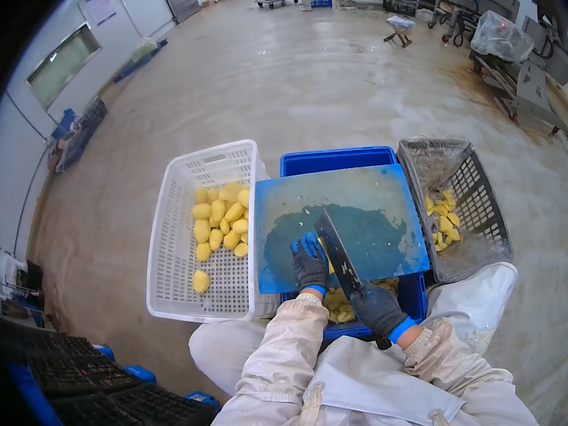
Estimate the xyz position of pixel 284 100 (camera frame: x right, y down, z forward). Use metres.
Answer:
(-0.013, -0.758, 1.336)

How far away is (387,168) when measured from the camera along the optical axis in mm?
624

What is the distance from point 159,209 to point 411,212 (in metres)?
0.847

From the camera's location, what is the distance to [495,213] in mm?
500

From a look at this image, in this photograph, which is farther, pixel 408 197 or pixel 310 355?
pixel 408 197

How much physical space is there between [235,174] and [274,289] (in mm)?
553

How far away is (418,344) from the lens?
9.86 inches

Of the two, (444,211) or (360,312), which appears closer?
(360,312)

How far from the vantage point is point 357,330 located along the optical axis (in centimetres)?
48.7

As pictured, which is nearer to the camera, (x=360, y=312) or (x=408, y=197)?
(x=360, y=312)

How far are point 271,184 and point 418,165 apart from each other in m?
0.525

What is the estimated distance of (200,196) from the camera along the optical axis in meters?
0.962

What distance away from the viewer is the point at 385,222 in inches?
21.85

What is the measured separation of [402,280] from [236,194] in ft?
2.506

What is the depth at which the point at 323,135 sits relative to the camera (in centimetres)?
112.5

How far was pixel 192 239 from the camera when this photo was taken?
928mm

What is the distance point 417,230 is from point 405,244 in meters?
0.058

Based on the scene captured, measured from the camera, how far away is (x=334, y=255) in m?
0.449

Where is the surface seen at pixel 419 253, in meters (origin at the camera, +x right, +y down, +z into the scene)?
(0.359, 0.105, 0.497)

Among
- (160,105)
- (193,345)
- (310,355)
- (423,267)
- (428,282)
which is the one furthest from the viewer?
(160,105)

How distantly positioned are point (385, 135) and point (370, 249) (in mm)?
813

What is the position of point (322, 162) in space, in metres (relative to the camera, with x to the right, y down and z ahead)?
(0.127, -0.172, 0.723)

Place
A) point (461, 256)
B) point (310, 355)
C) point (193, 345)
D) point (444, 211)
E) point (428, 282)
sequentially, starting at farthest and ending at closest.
point (444, 211)
point (428, 282)
point (461, 256)
point (193, 345)
point (310, 355)
